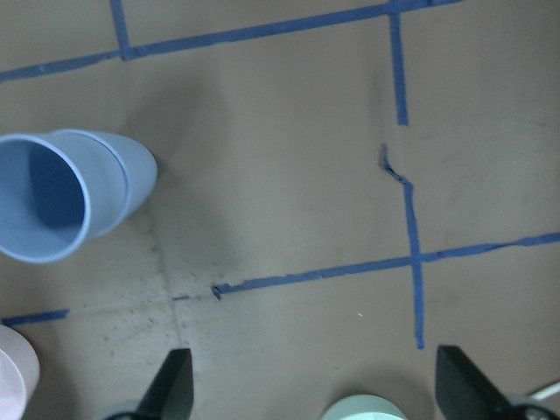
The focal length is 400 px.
Query: Please determine how far apart the spot at pixel (145, 175) and the spot at pixel (452, 158) are.
a: 5 in
b: 3 in
c: 7 in
d: 11 in
Result: d
Query: Range to the spot at pixel (299, 140)?
a: 15 in
b: 25 in
c: 41 in
Result: a
Query: Is the spot at pixel (452, 158) less than 20 in out from the lens?
a: Yes
b: No
Result: a
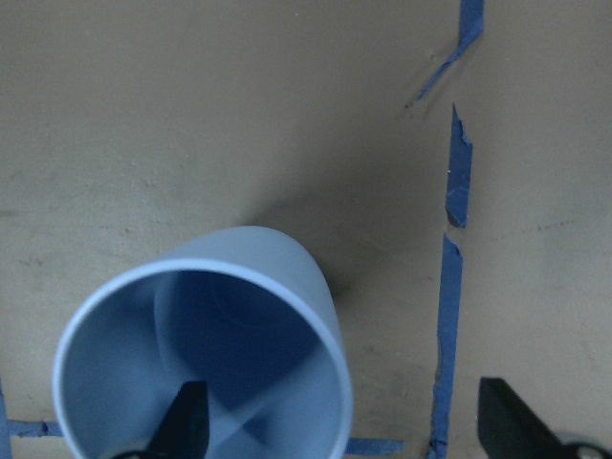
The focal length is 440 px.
Query: Please determine how far apart the spot at pixel (348, 400) and the spot at pixel (273, 54) are.
a: 10 in
b: 6 in
Result: b
Query: Range to the spot at pixel (192, 14)?
a: 8 in
b: 5 in
Result: a
Query: Is the spot at pixel (15, 303) less than 20 in out from the lens?
a: Yes
b: No
Result: a
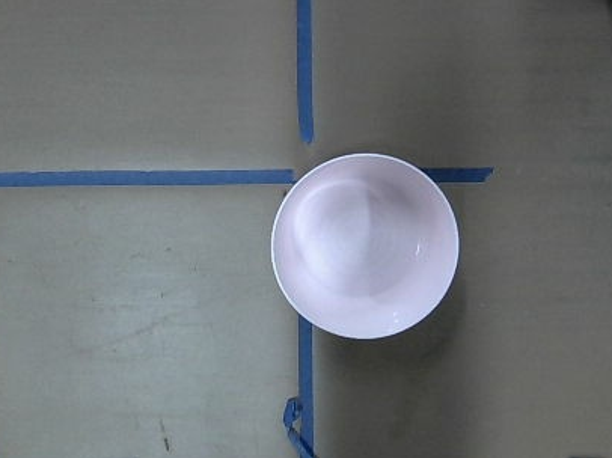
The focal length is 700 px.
Query: Please determine how far apart the spot at pixel (540, 296) and the spot at pixel (159, 392) are.
a: 4 in
b: 7 in
c: 11 in
d: 18 in
Result: c
Query: Range to the spot at pixel (336, 253)?
a: 9 in
b: 19 in
c: 41 in
Result: b
Query: Is the spot at pixel (159, 392) less than 9.4 in out from the lens?
a: No
b: Yes
Result: a
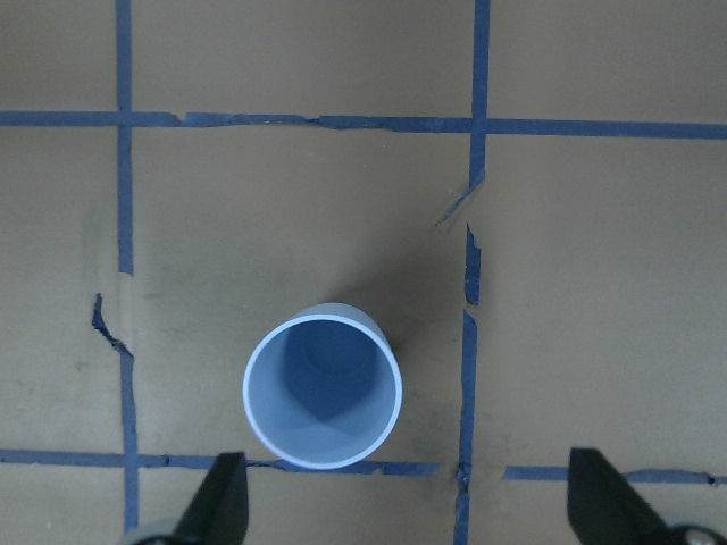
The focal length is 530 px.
Query: Please determine how far apart the spot at pixel (419, 221) and the spot at pixel (35, 123) are.
a: 17 in
b: 10 in
Result: b
Query: Range to the spot at pixel (35, 123)?
a: 14 in
b: 7 in
Result: a
Query: Is the spot at pixel (10, 349) less than 8 in out from the lens?
a: No
b: Yes
Result: a
